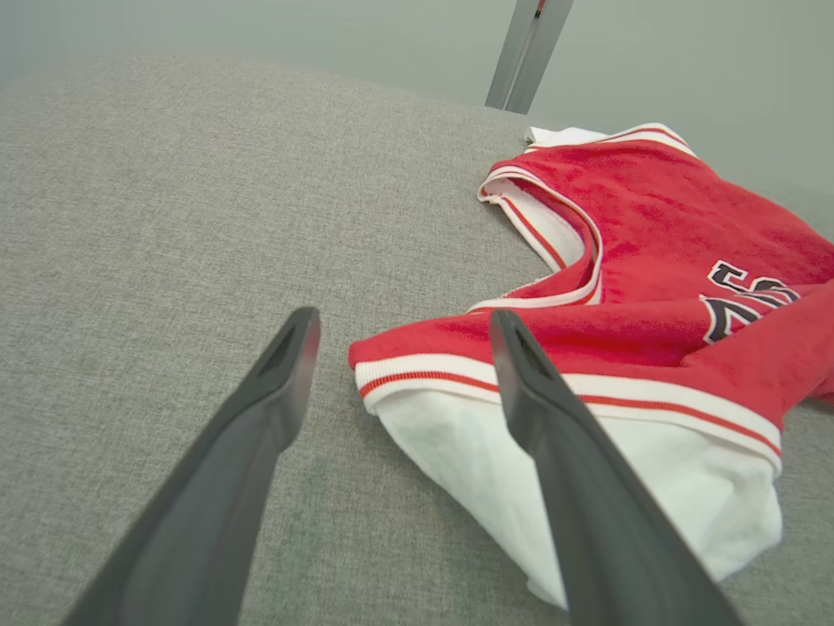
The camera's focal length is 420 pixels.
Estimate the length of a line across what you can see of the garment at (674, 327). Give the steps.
Actual size: about 19.4 cm
Endpoints: (523, 154), (780, 447)
Size in the image = sqrt((780 - 523)^2 + (447 - 154)^2) = 390 px
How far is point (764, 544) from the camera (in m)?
0.13
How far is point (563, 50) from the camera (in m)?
0.64
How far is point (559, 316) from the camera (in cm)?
17.5
